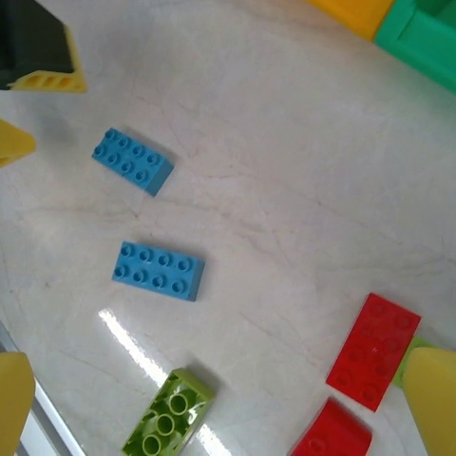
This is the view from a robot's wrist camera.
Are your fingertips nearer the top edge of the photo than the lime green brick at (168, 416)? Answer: Yes.
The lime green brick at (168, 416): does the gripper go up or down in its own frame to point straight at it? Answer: down
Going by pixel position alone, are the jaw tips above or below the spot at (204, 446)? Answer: Above.
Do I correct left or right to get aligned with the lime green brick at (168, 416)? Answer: left
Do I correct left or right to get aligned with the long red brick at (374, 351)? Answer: right
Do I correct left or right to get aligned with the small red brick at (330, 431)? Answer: right
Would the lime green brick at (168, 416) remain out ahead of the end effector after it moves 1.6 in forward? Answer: Yes.
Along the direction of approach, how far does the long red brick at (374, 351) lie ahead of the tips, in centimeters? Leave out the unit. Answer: 10.1
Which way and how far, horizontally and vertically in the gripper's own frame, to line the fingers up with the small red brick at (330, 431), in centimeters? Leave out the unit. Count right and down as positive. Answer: (6.9, 13.4)
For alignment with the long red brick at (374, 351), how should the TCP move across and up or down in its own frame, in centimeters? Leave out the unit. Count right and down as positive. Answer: (9.7, 9.2)
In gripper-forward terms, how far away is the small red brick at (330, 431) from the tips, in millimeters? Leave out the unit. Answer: 78
